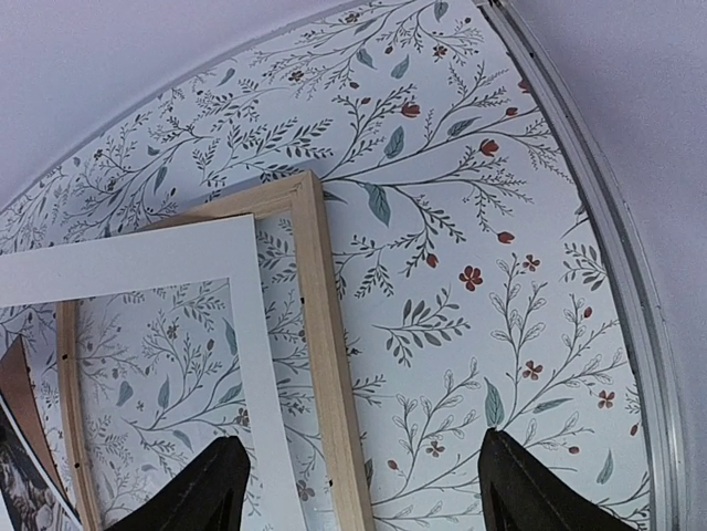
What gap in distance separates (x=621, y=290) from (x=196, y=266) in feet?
1.086

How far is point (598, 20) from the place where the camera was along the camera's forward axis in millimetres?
209

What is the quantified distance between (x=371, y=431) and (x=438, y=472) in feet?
0.187

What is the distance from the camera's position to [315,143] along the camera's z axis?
1.040ft

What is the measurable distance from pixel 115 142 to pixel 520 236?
0.479 metres

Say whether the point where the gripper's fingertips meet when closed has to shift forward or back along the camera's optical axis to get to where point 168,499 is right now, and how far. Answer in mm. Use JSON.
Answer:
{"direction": "back", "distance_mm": 34}

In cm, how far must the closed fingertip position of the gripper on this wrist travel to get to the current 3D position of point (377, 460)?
17.9

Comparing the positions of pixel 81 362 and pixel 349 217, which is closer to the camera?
pixel 349 217

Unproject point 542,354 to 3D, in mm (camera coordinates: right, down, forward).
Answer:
(130, 63, 234)

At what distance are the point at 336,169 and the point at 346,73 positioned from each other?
4.13 inches

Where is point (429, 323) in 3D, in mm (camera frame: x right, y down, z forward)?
(52, 42, 260)

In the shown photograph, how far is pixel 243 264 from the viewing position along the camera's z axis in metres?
0.289

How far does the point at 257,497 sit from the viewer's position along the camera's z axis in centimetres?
26.3

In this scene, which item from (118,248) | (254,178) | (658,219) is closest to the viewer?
(658,219)

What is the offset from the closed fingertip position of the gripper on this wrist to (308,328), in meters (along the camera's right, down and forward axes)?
(-0.034, -0.008, 0.163)

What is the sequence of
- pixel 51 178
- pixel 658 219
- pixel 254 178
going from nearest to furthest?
1. pixel 658 219
2. pixel 254 178
3. pixel 51 178

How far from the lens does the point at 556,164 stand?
25.9 cm

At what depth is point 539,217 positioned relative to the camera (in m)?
0.255

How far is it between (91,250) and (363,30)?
332 millimetres

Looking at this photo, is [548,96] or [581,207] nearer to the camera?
[581,207]

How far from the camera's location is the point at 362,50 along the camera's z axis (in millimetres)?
329

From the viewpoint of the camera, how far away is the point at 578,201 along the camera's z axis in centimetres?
24.9

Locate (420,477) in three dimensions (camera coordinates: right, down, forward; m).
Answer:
(0.046, 0.152, 0.237)

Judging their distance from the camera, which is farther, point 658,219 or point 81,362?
point 81,362

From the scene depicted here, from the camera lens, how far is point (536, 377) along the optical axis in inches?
9.13

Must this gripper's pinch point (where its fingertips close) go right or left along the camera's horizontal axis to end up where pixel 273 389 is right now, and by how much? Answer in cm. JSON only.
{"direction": "left", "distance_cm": 6.4}

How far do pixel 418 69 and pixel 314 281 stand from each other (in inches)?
8.34
